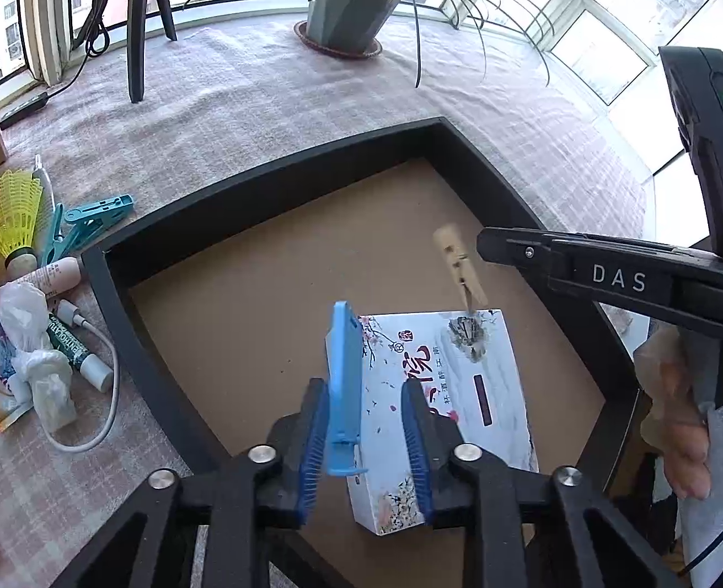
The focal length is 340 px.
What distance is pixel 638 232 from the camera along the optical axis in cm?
52.9

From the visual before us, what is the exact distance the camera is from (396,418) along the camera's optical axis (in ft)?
0.559

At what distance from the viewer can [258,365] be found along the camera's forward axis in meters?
0.194

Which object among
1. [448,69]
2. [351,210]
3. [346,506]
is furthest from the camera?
[448,69]

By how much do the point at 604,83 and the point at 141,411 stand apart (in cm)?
170.6

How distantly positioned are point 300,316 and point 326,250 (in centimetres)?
5.5

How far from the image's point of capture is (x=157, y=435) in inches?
6.17

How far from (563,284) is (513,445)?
0.136m

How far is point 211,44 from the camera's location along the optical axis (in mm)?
314

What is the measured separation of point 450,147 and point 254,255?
0.703ft

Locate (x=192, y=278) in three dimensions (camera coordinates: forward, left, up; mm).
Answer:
(200, 110, 10)

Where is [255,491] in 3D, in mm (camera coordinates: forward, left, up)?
(64, 24, -44)

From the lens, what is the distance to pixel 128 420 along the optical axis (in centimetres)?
15.3

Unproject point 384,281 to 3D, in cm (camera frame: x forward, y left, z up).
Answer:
(24.9, -1.7, 0.9)

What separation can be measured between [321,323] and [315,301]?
0.053 feet

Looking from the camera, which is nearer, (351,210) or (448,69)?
(351,210)

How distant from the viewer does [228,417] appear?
6.87 inches

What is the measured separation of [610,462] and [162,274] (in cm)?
38.1

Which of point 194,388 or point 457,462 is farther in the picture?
point 194,388

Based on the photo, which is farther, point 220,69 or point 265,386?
point 220,69

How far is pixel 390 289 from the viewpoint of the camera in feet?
0.815

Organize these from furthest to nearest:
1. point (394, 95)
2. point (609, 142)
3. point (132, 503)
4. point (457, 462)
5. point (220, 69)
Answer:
point (609, 142), point (394, 95), point (220, 69), point (457, 462), point (132, 503)

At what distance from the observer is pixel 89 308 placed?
16.7 cm
